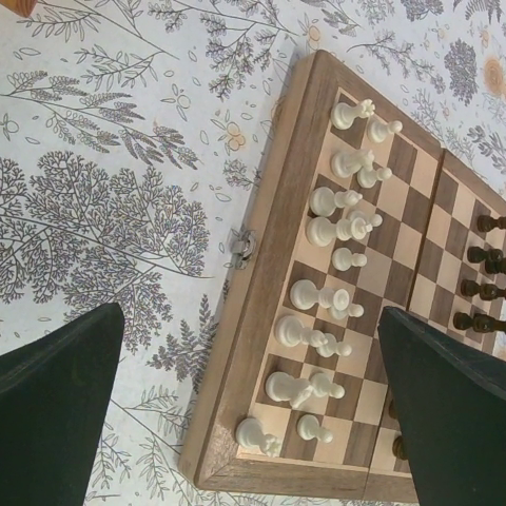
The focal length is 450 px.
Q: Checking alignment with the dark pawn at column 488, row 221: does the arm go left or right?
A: right
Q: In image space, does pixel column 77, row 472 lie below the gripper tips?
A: yes
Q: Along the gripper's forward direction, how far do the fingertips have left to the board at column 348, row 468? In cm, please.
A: 1.0
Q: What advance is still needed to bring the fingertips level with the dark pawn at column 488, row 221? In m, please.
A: 0.205
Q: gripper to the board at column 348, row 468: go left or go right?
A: right
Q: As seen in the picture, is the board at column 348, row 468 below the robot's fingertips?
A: yes
